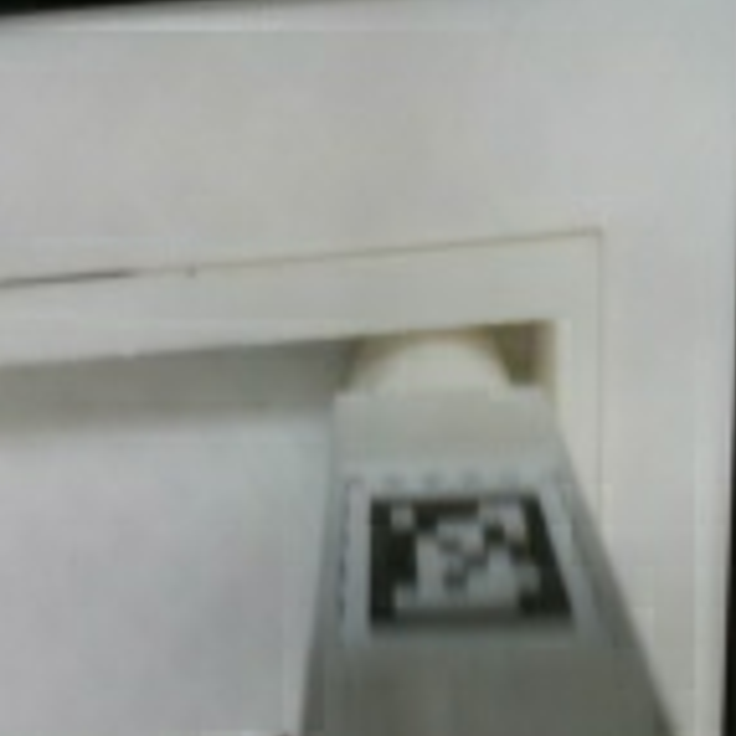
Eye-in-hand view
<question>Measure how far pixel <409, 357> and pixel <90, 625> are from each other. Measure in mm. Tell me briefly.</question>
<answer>Pixel <90, 625> lies at a distance from pixel <409, 357> of about 74 mm.</answer>
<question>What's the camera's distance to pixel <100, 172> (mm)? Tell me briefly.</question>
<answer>The depth of pixel <100, 172> is 122 mm.</answer>
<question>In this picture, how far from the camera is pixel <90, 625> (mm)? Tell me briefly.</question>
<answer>From where the picture was taken, pixel <90, 625> is about 162 mm away.</answer>
